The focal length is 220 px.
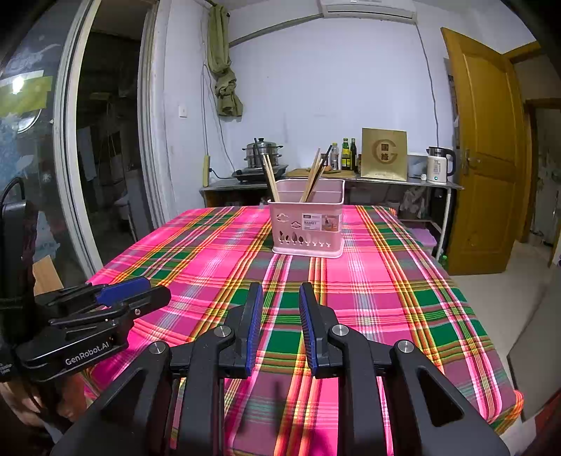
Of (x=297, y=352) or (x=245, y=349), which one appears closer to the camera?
(x=245, y=349)

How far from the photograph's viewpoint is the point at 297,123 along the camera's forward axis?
1.583 m

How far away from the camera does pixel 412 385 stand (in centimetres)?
4.5

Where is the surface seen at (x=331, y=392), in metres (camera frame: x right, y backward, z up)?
(0.051, -0.165, -0.153)

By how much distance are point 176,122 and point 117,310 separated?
1.430 metres

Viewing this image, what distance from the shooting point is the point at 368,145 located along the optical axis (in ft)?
3.692

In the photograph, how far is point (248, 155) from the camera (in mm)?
1485

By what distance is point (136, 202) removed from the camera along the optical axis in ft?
5.558

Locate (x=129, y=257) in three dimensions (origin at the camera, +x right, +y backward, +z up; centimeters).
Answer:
(-38.9, -46.1, -5.9)

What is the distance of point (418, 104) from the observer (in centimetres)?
121.4

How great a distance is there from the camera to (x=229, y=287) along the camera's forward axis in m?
0.346

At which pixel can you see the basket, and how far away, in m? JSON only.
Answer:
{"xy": [309, 225], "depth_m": 0.404}

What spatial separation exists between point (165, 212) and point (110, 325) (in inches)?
53.92

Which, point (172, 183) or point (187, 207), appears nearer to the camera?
point (172, 183)

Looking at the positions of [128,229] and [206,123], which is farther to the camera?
[128,229]

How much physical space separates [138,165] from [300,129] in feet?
4.706

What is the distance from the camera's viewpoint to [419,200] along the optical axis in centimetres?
133.5

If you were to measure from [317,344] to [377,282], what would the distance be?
0.289 meters
